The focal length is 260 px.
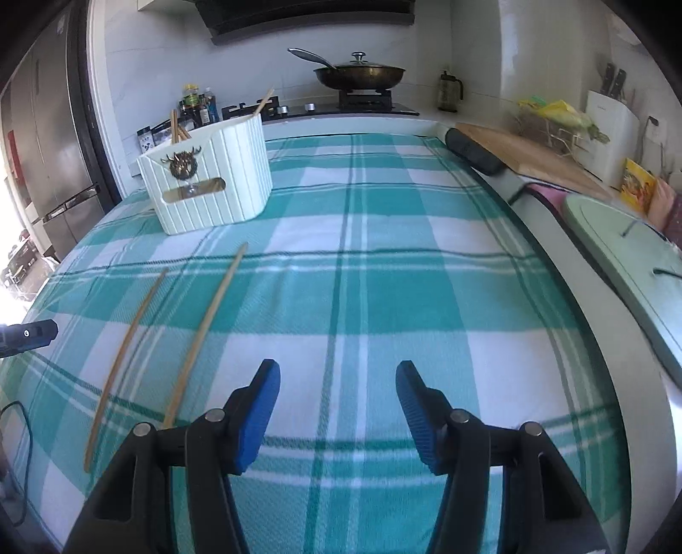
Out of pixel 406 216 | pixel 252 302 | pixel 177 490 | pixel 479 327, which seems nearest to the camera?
pixel 177 490

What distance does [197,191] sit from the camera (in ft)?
0.891

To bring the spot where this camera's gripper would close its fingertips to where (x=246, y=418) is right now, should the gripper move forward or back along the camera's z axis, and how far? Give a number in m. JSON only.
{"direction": "back", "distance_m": 0.054}

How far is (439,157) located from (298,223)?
36.5 cm

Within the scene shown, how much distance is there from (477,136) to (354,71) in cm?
49.7

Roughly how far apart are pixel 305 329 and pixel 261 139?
0.912 ft

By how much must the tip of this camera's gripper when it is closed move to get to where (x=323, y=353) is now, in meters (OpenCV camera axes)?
(-0.010, 0.004, 0.046)

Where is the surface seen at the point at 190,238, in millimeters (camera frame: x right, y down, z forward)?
(-189, -73, 297)

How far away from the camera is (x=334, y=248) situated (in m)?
0.257

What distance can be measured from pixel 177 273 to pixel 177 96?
1.183 metres

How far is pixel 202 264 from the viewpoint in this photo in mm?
254

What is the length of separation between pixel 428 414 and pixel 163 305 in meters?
0.244

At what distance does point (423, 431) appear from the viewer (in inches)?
3.02

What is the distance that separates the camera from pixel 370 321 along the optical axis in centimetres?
19.1

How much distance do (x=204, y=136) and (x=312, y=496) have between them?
0.332 m

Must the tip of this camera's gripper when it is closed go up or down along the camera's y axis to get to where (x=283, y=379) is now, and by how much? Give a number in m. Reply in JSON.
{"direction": "down", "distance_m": 0.019}

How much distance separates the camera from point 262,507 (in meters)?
0.104

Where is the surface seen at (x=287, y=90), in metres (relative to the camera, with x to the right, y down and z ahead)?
(-0.225, -0.948, 0.928)

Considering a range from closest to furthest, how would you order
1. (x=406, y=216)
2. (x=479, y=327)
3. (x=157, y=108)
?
1. (x=479, y=327)
2. (x=406, y=216)
3. (x=157, y=108)

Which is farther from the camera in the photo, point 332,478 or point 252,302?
point 252,302

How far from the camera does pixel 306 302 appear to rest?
0.208 metres

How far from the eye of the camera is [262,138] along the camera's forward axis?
1.021 feet

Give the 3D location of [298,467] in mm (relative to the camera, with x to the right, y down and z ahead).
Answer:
(-21, 96, 122)

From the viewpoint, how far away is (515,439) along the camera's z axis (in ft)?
0.204

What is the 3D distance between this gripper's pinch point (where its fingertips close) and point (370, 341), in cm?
5.5

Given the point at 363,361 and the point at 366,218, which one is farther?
the point at 366,218

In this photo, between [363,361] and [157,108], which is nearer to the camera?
[363,361]
